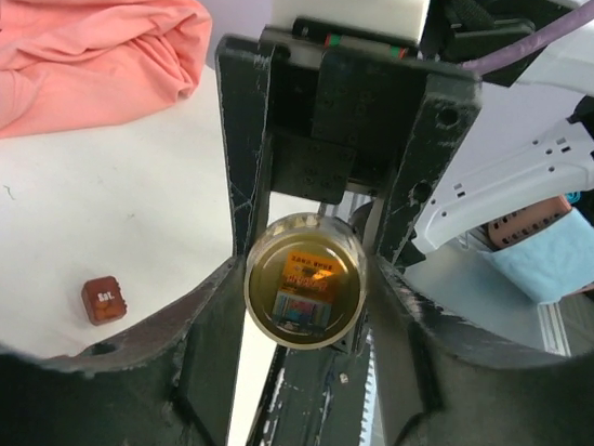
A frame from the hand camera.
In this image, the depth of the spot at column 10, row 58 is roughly 17 inches.
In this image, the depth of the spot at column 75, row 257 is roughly 16 inches.
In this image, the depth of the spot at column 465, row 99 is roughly 6 inches.
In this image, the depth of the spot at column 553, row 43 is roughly 9 inches.
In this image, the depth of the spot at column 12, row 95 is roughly 16 inches.
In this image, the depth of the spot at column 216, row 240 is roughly 20 inches.
